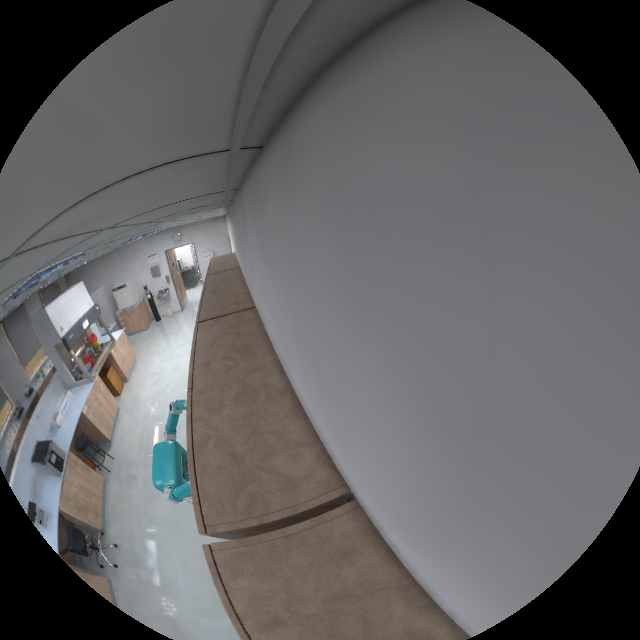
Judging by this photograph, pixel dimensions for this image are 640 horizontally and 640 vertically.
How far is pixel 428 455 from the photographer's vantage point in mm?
109

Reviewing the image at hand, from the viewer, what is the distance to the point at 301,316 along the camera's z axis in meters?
0.302

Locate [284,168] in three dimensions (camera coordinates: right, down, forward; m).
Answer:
(-0.044, -0.186, 0.212)

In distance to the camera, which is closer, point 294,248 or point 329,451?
point 294,248

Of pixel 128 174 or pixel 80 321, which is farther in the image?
pixel 80 321

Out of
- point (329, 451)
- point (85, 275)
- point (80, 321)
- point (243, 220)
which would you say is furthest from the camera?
point (85, 275)

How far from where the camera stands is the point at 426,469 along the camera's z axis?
4.42 inches

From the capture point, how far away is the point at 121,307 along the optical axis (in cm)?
440.4

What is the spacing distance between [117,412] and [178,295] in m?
4.321

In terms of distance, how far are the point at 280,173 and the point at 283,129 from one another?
0.062 metres

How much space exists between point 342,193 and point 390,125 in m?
0.063

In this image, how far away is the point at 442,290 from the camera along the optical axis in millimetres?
82

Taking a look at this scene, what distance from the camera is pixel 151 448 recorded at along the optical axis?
2.053 meters

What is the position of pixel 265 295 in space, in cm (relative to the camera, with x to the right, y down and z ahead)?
(-16.0, -7.2, 60.8)

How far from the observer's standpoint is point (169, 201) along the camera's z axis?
57.9cm

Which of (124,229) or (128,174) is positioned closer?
(128,174)

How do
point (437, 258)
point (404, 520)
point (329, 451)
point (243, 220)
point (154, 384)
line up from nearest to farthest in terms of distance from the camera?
point (437, 258)
point (404, 520)
point (329, 451)
point (243, 220)
point (154, 384)

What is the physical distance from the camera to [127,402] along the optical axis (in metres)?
2.713

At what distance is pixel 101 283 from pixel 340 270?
823.5cm

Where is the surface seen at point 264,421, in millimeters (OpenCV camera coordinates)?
(-139, 254, 477)

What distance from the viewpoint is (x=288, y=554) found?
0.203 meters

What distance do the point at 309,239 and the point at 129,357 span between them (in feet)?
18.130

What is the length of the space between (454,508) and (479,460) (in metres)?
0.062
